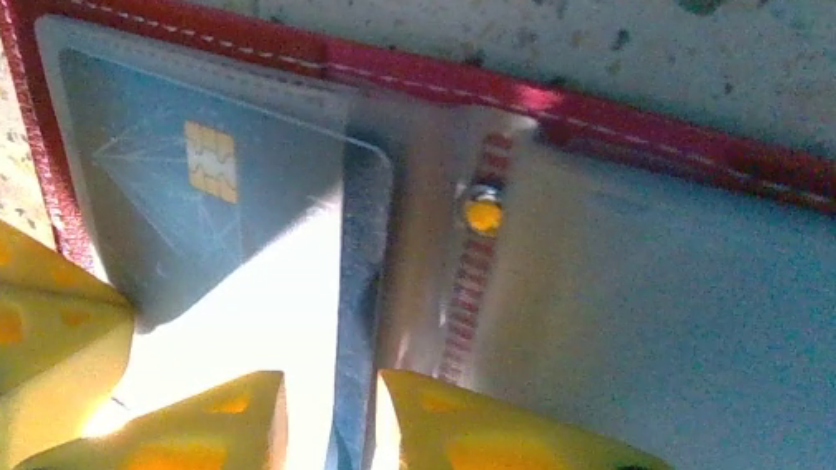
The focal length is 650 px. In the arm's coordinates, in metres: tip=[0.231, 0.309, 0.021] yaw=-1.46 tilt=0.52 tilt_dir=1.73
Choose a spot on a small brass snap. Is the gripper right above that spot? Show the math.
Small brass snap: at (484, 211)
Spot straight below the gripper: (344, 385)
Gap right in the image ≈ 0.017 m
Gap up in the image ≈ 0.035 m
Image right, in the arm's axes = (cos(yaw), sin(yaw)) = (cos(-1.46), sin(-1.46)) = (0.111, -0.994)
Image up, in the arm's axes = (-sin(yaw), cos(yaw)) = (0.994, 0.111)
Move = gap right · image right + gap up · image up = 0.017 · (0.111, -0.994) + 0.035 · (0.994, 0.111) = (0.037, -0.013) m
New position = tip + move = (0.231, 0.309) + (0.037, -0.013) = (0.268, 0.296) m
Length of the move = √(0.037² + (-0.013)²) = 0.039 m
Lined up (within 0.02 m)? 0.039 ≥ 0.02, so no
